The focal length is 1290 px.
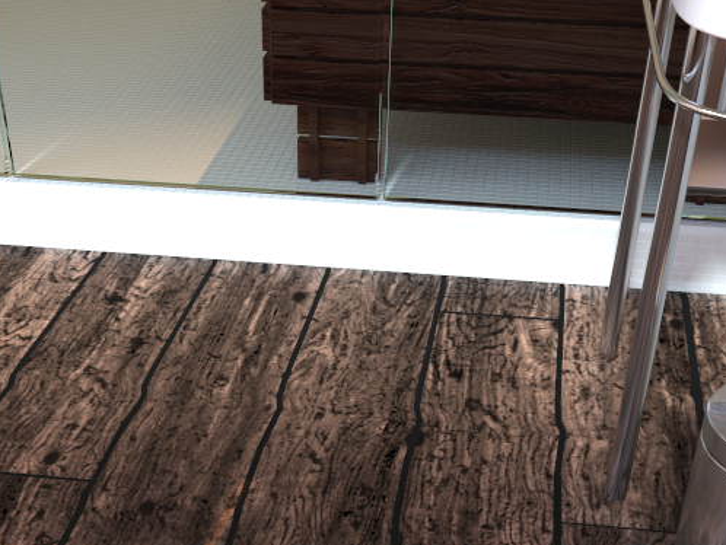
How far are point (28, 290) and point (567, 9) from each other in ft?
3.39

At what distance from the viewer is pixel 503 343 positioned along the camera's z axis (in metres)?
2.15

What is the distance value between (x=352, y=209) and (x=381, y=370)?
0.40 m

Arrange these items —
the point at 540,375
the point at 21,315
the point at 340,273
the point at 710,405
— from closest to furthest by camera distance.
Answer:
the point at 710,405
the point at 540,375
the point at 21,315
the point at 340,273

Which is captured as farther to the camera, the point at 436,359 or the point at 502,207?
the point at 502,207

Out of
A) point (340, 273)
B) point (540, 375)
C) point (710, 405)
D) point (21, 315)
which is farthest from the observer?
point (340, 273)

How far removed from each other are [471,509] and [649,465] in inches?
11.2

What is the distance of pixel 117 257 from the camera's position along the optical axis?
242 cm

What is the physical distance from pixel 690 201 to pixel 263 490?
0.97 metres

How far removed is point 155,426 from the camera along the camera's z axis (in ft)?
6.21

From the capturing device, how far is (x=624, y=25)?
7.05 feet

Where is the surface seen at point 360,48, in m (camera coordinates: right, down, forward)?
(0.00, -0.37, 2.22)

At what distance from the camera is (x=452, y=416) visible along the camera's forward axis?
1.94 m

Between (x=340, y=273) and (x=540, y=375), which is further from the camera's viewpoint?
(x=340, y=273)

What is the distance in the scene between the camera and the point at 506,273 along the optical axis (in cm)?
236

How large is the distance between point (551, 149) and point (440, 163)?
19cm

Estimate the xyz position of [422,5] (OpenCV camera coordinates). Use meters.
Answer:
(0.10, -0.43, 2.17)

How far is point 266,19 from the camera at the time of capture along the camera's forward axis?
222 cm

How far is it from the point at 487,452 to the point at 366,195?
66cm

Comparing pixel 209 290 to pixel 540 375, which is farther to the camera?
pixel 209 290

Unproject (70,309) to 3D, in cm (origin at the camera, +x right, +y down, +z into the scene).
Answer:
(-50, 6, 223)

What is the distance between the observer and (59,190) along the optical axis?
7.87 ft

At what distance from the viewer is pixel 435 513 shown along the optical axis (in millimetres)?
1711
